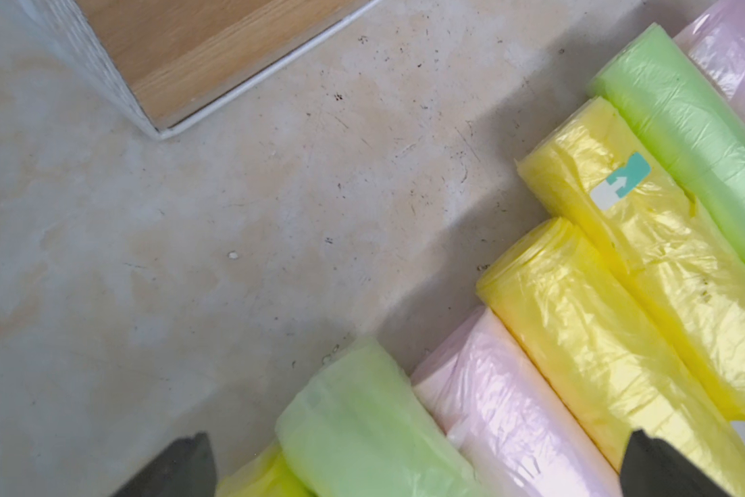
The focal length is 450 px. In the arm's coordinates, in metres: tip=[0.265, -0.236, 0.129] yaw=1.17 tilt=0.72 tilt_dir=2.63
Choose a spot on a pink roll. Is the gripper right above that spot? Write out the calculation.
Pink roll: pixel (526, 453)
Where the gripper would land: (387, 396)
Gap right in the picture: about 0.053 m
Gap up in the picture: about -0.021 m
Picture right, in the arm's axes = (cos(yaw), sin(yaw)) = (cos(1.17), sin(1.17)) = (0.390, 0.921)
Picture up, in the arm's axes = (-sin(yaw), cos(yaw)) = (-0.921, 0.390)
Move = gap right * picture right + gap up * picture up = 0.053 * (0.390, 0.921) + (-0.021) * (-0.921, 0.390) = (0.040, 0.041) m
New position = tip + move = (0.265, -0.236) + (0.040, 0.041) = (0.305, -0.195) m
Length of the move = sqrt(0.040^2 + 0.041^2) = 0.057 m
Lined up (within 0.02 m)? 0.057 >= 0.02, so no
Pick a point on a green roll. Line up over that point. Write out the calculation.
Green roll: pixel (374, 466)
Where the gripper would land: (387, 396)
Gap right in the picture: about -0.004 m
Gap up in the picture: about -0.020 m
Picture right, in the arm's axes = (cos(yaw), sin(yaw)) = (cos(1.17), sin(1.17)) = (0.390, 0.921)
Picture up, in the arm's axes = (-sin(yaw), cos(yaw)) = (-0.921, 0.390)
Move = gap right * picture right + gap up * picture up = -0.004 * (0.390, 0.921) + (-0.020) * (-0.921, 0.390) = (0.017, -0.011) m
New position = tip + move = (0.265, -0.236) + (0.017, -0.011) = (0.282, -0.247) m
Length of the move = sqrt(0.017^2 + (-0.011)^2) = 0.02025 m
Lined up before the move (within 0.02 m)? 0.02025 >= 0.02, so no
